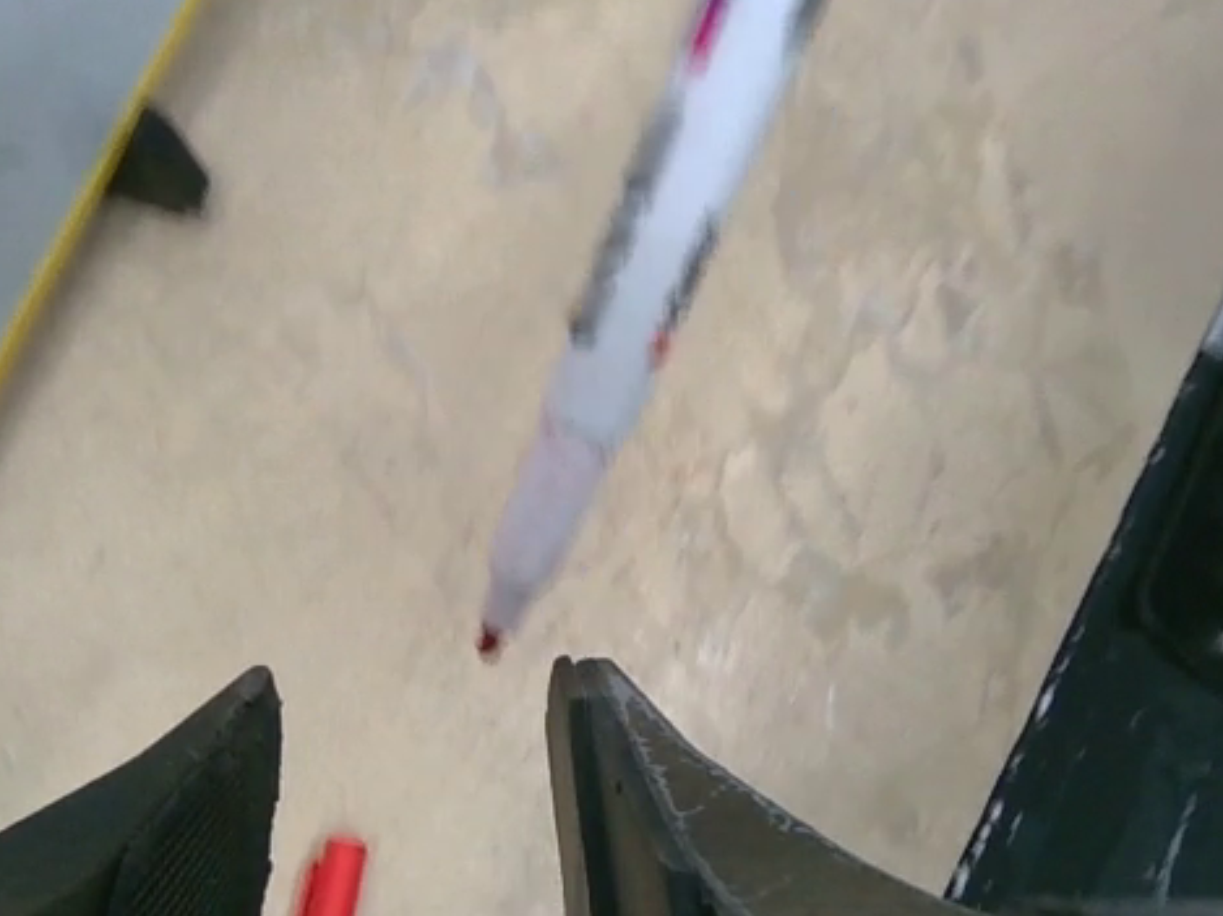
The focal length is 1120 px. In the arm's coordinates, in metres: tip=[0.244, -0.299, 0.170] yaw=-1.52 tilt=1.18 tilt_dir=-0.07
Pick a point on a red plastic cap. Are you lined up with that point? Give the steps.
Red plastic cap: at (335, 872)
Spot straight below the gripper: (293, 766)
Gap right in the image ≈ 0.012 m
Gap up in the image ≈ -0.027 m
Image right, in the arm's axes = (cos(yaw), sin(yaw)) = (cos(-1.52), sin(-1.52)) = (0.051, -0.999)
Image up, in the arm's axes = (-sin(yaw), cos(yaw)) = (0.999, 0.051)
Move = gap right × image right + gap up × image up = 0.012 × (0.051, -0.999) + (-0.027) × (0.999, 0.051) = (-0.026, -0.013) m
New position = tip + move = (0.244, -0.299) + (-0.026, -0.013) = (0.218, -0.312) m
Distance to move = √((-0.026)² + (-0.013)²) = 0.029 m
Lined up (within 0.02 m)? 0.029 ≥ 0.02, so no
